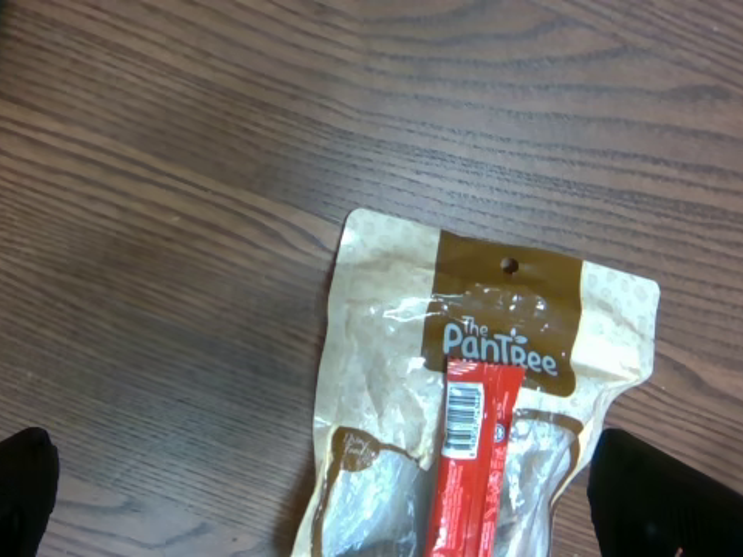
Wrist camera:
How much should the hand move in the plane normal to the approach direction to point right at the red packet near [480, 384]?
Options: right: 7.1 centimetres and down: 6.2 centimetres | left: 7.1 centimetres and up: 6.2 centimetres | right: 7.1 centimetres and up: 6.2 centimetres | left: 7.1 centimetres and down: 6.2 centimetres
right: 7.1 centimetres and down: 6.2 centimetres

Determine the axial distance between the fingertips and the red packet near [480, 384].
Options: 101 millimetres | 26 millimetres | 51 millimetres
101 millimetres

